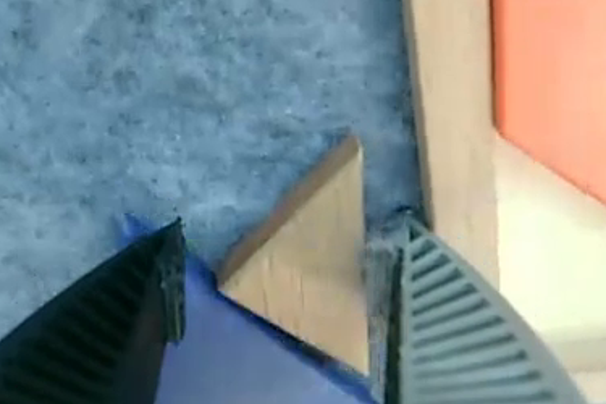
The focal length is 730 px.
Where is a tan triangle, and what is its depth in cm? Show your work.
Location: (309, 265)
Edges: (223, 257), (362, 253)
Size in the image = √((362 - 223)² + (257 - 253)²) = 139 px
True size ≈ 2.2 cm
Distance from the camera = focal length × true size / size in the image = 730 × 2.2 / 139 = 11.6 cm
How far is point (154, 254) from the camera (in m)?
0.11
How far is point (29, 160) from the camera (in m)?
0.11
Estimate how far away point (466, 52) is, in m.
0.09
